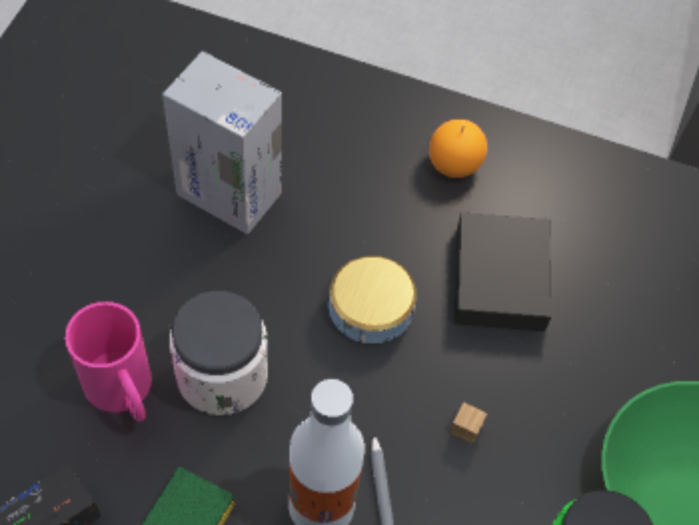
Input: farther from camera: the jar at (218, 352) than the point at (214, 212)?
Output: No.
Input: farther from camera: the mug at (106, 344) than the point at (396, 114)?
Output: No.
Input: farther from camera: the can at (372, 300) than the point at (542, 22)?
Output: No.
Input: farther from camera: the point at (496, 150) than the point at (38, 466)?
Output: Yes.
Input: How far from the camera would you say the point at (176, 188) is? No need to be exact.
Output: 115 cm.
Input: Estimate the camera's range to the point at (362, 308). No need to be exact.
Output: 106 cm.
